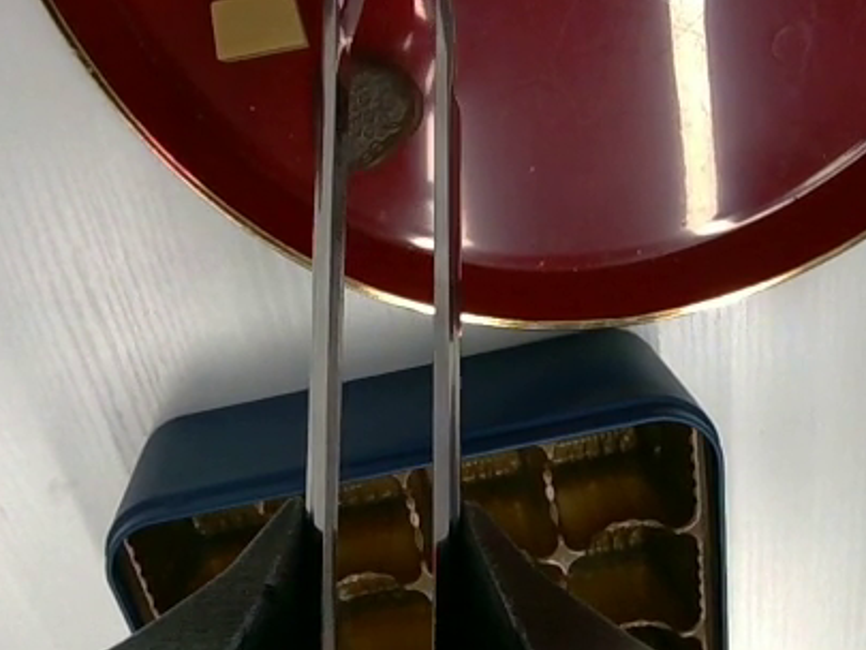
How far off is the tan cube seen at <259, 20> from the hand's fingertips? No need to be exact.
Approx. 14 centimeters.

